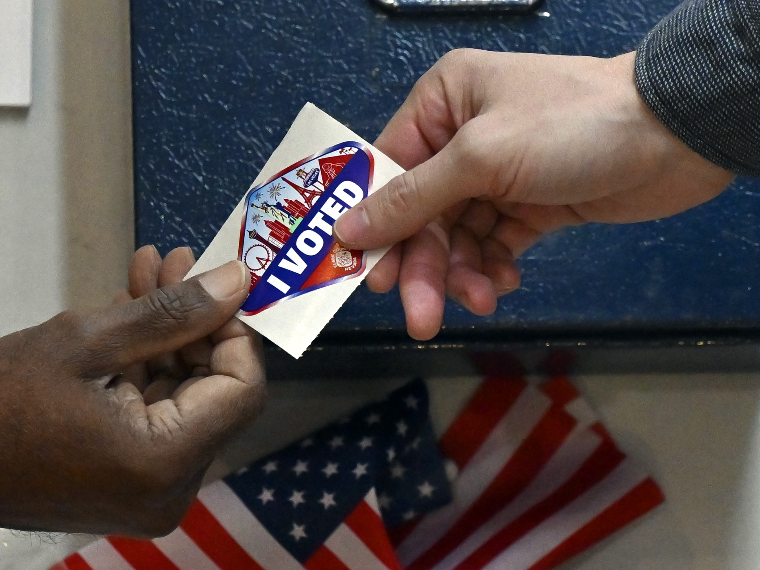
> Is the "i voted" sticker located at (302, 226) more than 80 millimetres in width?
No.
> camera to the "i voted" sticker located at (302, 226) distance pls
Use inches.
About 15.8 inches.
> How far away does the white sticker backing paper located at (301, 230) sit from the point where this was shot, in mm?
About 400 millimetres.
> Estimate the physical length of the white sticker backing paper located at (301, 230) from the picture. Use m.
About 0.082 metres.
